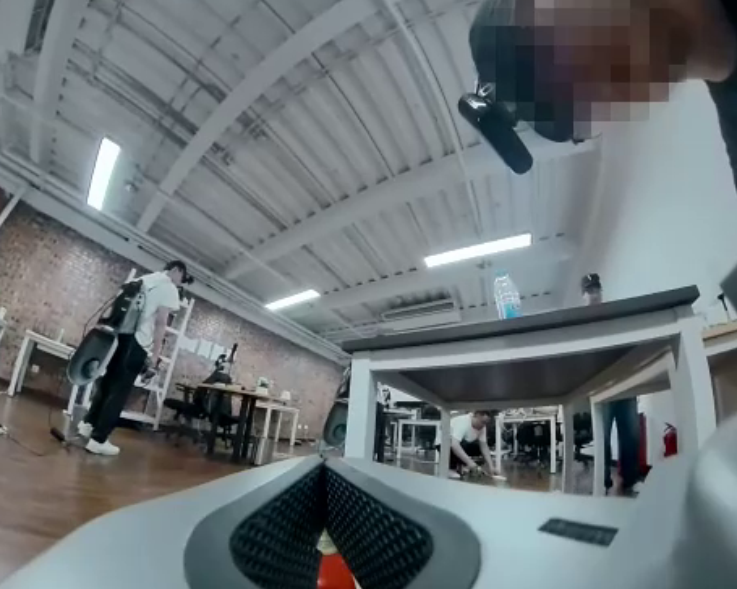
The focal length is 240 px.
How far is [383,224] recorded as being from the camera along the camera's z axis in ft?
10.738

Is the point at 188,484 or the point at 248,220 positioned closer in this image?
the point at 188,484

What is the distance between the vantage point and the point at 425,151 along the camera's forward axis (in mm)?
2386

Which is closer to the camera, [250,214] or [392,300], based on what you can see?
[250,214]

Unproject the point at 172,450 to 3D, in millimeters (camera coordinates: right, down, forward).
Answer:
(-1925, 1517, 1626)

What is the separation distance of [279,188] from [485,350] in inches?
116.84

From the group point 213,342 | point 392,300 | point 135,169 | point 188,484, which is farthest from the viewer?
point 392,300

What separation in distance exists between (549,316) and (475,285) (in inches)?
167.91

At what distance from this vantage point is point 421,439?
4626 millimetres

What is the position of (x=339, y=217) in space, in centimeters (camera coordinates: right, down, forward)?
(-32.3, -90.2, 282.3)

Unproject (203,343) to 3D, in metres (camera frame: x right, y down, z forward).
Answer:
(-2.871, 0.797, 3.595)

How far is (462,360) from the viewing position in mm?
468

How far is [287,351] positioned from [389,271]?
9.946 feet

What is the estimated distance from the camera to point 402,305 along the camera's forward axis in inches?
200.71

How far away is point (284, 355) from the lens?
5.212m

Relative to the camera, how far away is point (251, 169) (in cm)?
248.2

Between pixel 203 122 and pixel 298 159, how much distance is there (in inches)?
41.97

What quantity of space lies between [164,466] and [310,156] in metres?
3.159

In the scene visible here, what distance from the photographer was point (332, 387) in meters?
6.241

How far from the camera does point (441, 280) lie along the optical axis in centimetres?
387.2

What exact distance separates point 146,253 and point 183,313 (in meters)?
1.179

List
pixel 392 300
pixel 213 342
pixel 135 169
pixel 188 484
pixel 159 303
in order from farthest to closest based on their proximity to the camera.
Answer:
1. pixel 392 300
2. pixel 213 342
3. pixel 135 169
4. pixel 159 303
5. pixel 188 484

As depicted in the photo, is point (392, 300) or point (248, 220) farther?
point (392, 300)
